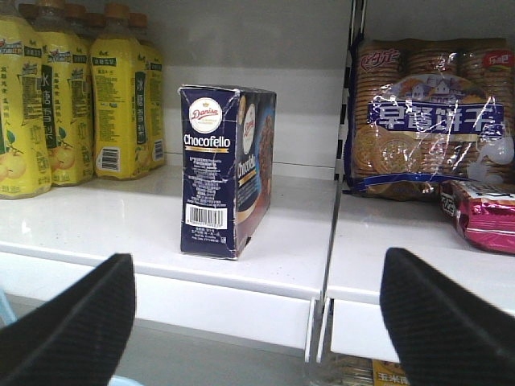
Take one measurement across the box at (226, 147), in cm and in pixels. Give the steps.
Actual size ≈ 12.0 cm
Opposite edges: (224, 258), (228, 86)
Size in the image = √((228 - 224)² + (258 - 86)²) = 172 px
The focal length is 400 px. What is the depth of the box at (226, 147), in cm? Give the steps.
Distance from the camera = focal length · actual size / size in the image = 400 · 12.0 / 172 = 27.9 cm
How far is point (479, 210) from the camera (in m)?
0.30
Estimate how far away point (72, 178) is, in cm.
46.6
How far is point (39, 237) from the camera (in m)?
0.32
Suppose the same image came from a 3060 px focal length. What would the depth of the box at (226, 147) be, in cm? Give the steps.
Distance from the camera = focal length · actual size / size in the image = 3060 · 12.0 / 172 = 213.5 cm
